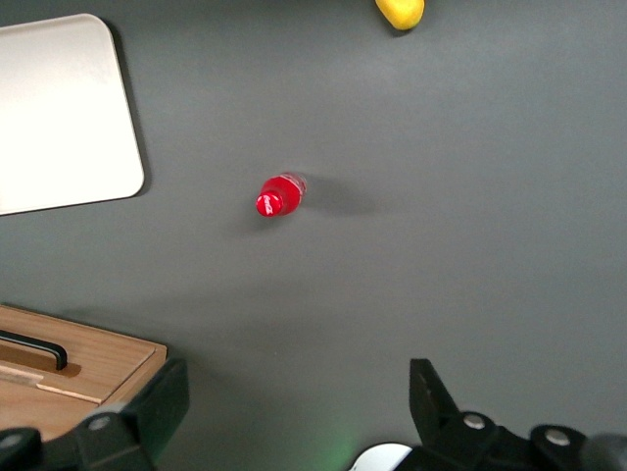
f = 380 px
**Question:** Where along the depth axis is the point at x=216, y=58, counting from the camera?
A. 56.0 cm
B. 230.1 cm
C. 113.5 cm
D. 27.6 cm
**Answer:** A

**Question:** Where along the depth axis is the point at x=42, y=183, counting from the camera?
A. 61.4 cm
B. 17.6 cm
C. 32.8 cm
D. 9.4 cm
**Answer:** A

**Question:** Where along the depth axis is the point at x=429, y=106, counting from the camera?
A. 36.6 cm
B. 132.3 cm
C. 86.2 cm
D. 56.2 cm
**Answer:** D

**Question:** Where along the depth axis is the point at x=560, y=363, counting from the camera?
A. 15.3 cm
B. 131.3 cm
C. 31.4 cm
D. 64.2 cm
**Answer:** D

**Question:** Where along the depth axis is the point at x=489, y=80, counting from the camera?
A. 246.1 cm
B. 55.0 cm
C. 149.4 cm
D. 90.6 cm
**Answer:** B

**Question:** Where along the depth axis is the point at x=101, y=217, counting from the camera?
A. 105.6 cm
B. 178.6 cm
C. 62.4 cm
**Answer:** C

